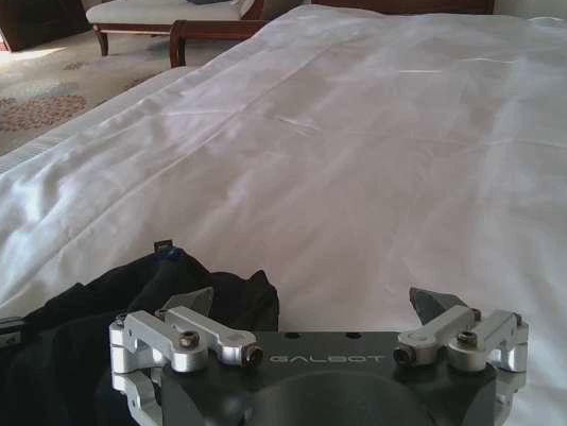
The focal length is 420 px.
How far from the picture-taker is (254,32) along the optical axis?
142.8 cm

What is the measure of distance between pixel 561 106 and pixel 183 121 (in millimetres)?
588

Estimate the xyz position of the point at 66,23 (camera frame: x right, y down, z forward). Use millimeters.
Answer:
(-2288, -1997, 4347)

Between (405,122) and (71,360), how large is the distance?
517 mm

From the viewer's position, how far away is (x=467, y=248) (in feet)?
1.298

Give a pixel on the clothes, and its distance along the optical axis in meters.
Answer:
(75, 346), 0.305 meters

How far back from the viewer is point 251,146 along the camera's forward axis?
601mm

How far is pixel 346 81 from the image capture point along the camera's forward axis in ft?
2.535

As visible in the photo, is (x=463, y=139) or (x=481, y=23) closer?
(x=463, y=139)

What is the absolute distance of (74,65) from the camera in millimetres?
3413

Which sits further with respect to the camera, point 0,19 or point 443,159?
point 0,19

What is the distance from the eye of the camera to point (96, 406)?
282mm

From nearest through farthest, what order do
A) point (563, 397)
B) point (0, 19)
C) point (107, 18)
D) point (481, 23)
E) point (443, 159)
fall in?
point (563, 397) < point (443, 159) < point (481, 23) < point (107, 18) < point (0, 19)

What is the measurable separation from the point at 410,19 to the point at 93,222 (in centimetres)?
98.8

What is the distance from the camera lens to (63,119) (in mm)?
2471

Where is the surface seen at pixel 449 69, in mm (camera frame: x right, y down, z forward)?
(314, -271, 767)

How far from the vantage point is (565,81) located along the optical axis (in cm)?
66.4

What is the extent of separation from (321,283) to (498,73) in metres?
0.593
